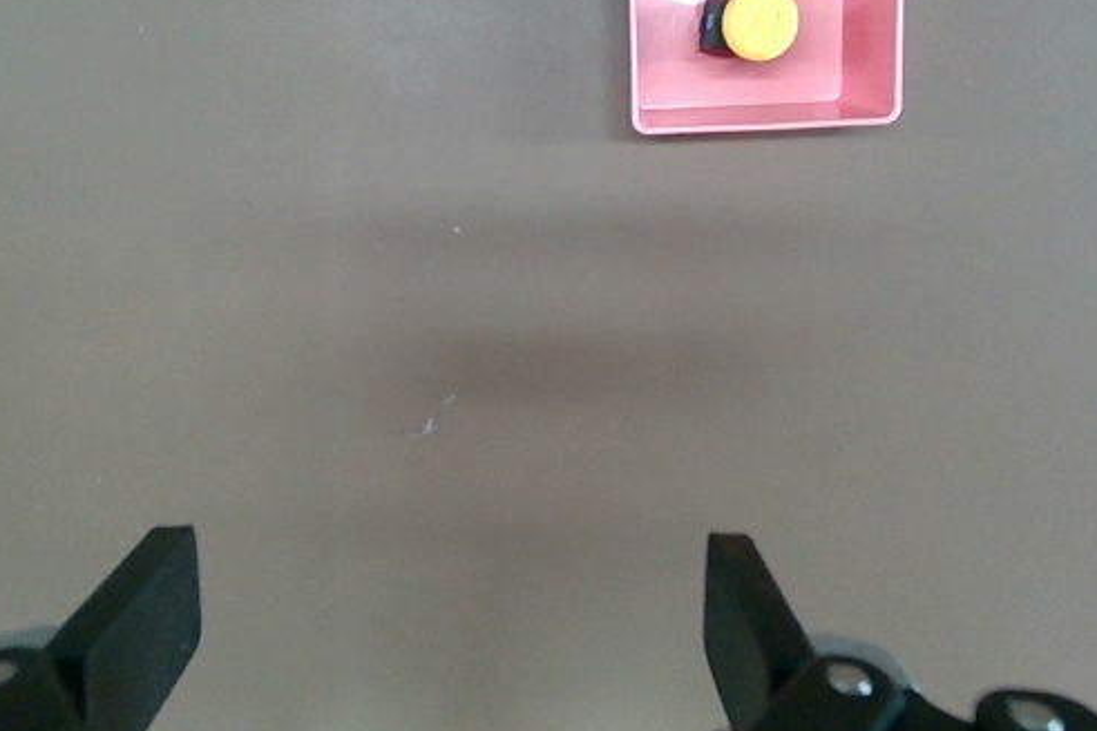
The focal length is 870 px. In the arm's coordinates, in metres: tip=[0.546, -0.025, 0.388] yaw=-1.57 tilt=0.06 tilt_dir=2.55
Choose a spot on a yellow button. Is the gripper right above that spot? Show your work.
Yellow button: at (762, 14)
Spot straight below the gripper: (513, 233)
Offset right in the picture ~ 0.132 m
Offset up in the picture ~ 0.127 m
Picture right, in the arm's axes = (cos(yaw), sin(yaw)) = (cos(-1.57), sin(-1.57)) = (0.001, -1.000)
Picture up, in the arm's axes = (-sin(yaw), cos(yaw)) = (1.000, 0.001)
Move = offset right * picture right + offset up * picture up = 0.132 * (0.001, -1.000) + 0.127 * (1.000, 0.001) = (0.127, -0.132) m
Target = tip + move = (0.546, -0.025) + (0.127, -0.132) = (0.673, -0.157) m
Length of the move = sqrt(0.127**2 + (-0.132)**2) = 0.183 m
Lined up (within 0.02 m)? 0.183 >= 0.02, so no
